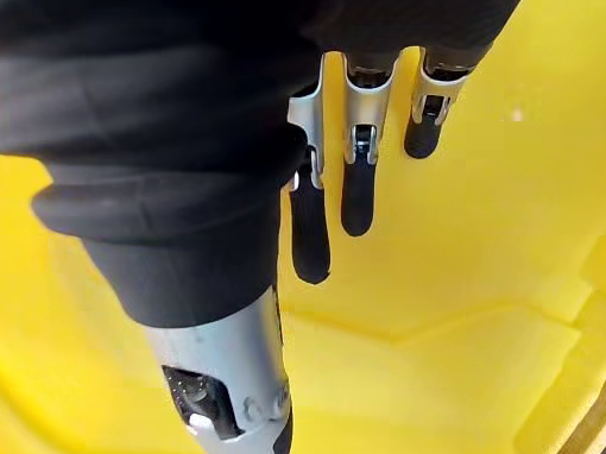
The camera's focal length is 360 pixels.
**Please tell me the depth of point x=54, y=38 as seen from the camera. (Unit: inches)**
Around 1.6 in.

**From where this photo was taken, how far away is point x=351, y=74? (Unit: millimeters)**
Point x=351, y=74 sits about 107 mm away.

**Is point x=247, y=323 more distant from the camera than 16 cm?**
no

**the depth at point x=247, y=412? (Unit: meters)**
The depth is 0.074 m.

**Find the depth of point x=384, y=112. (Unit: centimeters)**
It's 12.2 cm away.

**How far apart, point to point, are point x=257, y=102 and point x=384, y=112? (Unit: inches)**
About 3.3 in, straight-line.

